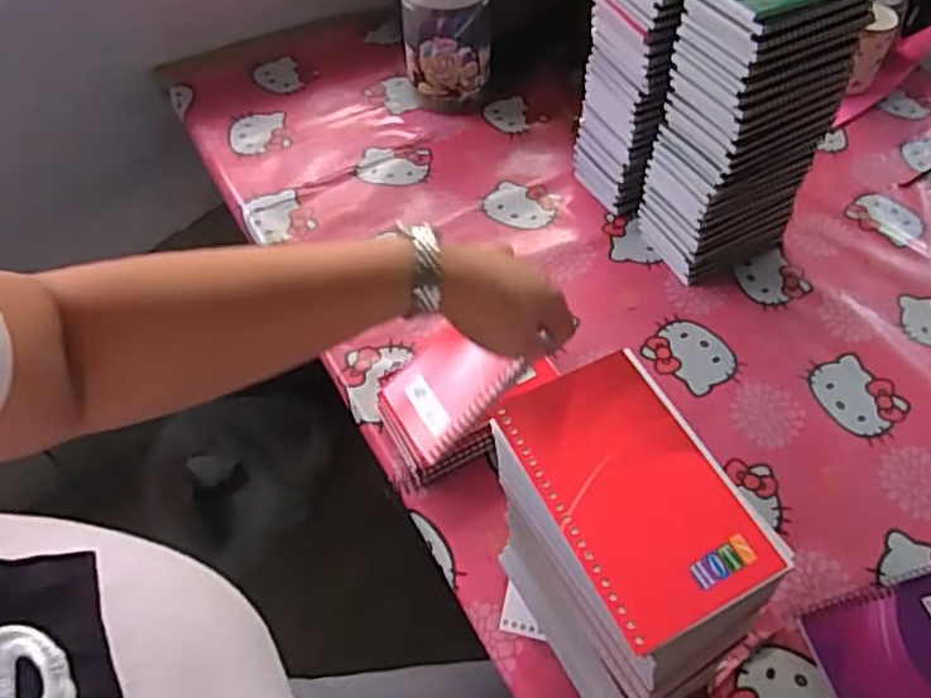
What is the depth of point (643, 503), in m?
0.330
